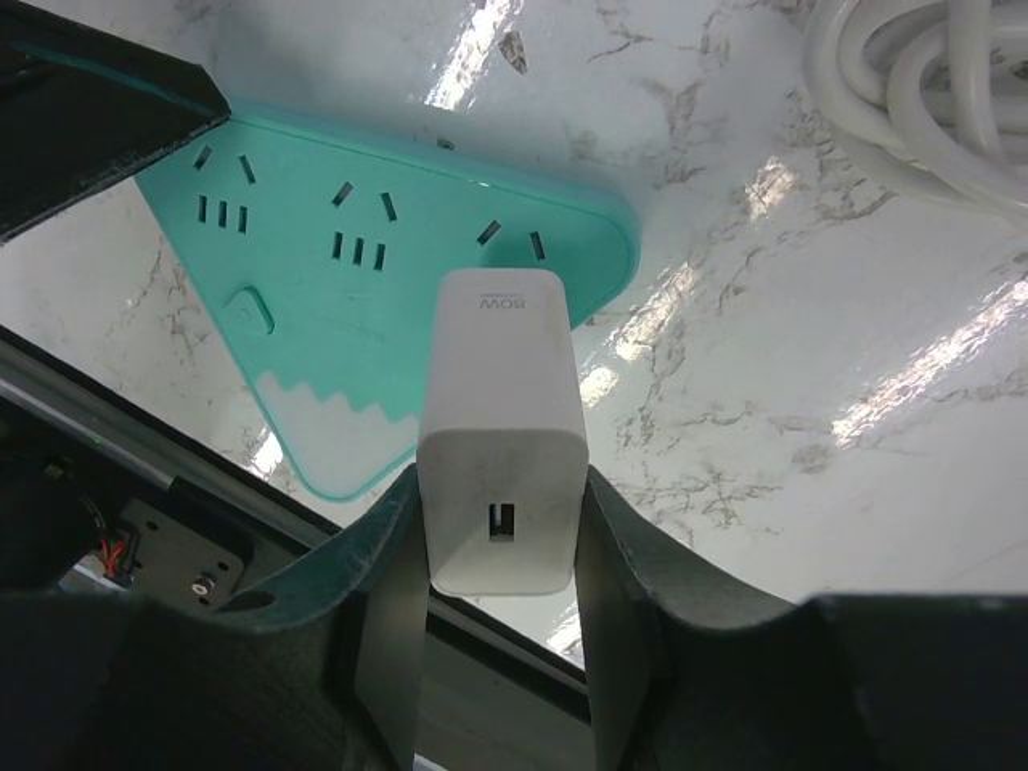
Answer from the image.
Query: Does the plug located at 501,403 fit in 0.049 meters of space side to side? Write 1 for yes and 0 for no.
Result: 1
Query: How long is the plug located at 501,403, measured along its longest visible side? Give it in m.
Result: 0.074 meters
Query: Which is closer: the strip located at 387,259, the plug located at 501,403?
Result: the plug
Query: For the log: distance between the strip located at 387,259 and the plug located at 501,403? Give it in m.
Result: 0.075 meters
